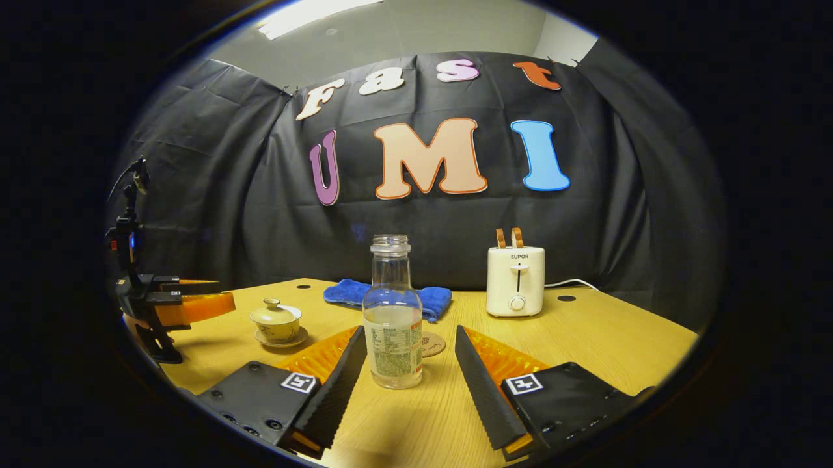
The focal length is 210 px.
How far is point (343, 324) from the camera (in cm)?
36.9
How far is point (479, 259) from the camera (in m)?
0.62
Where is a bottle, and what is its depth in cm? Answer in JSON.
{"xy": [392, 318], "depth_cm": 17.1}
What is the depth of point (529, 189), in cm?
55.7
